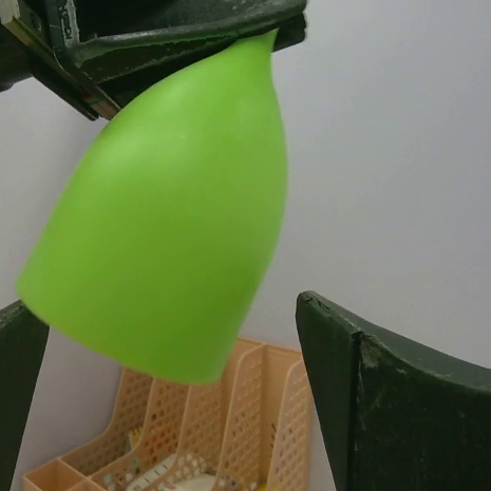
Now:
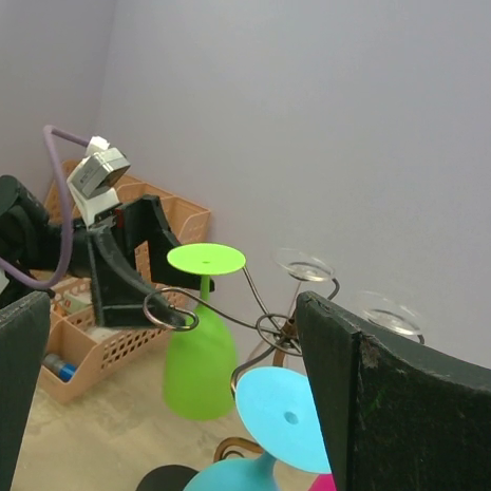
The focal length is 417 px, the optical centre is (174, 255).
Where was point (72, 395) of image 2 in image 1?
out of view
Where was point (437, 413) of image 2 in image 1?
on the gripper
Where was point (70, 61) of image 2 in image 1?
hidden
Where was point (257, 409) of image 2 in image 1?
out of view
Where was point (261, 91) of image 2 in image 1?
[335, 211]
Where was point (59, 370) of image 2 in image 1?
out of view
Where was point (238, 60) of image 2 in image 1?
[300, 187]
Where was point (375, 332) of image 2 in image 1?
on the gripper
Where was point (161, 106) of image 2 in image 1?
hidden
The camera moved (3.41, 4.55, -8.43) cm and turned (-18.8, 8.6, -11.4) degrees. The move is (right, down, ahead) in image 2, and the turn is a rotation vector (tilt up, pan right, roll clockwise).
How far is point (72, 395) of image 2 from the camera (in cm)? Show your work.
In image 1: out of view, so can't triangulate
Estimated depth ≈ 64.5 cm
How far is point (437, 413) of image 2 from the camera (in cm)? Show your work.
In image 1: it moves with the camera, so can't triangulate
Estimated depth ≈ 6.9 cm
